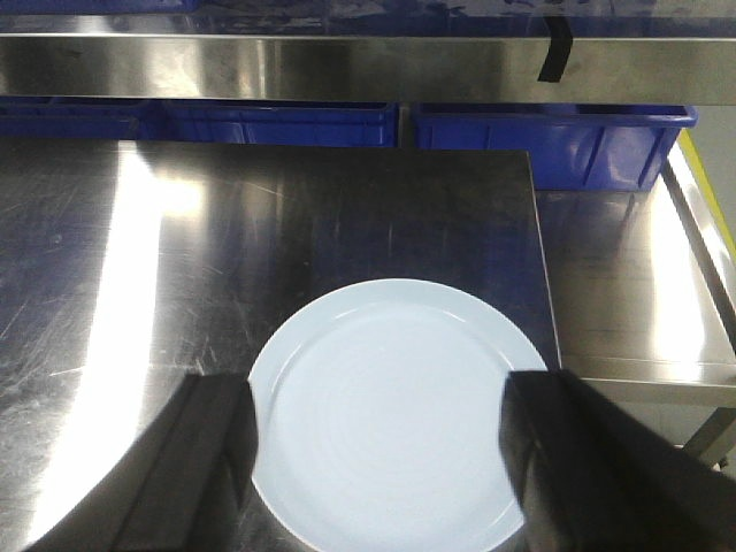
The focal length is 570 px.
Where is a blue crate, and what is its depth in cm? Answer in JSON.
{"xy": [581, 146], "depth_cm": 102.6}
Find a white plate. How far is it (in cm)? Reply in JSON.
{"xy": [376, 384], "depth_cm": 35.8}
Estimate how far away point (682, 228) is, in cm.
102.5
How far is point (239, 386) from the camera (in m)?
0.104
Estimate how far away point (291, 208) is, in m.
0.475
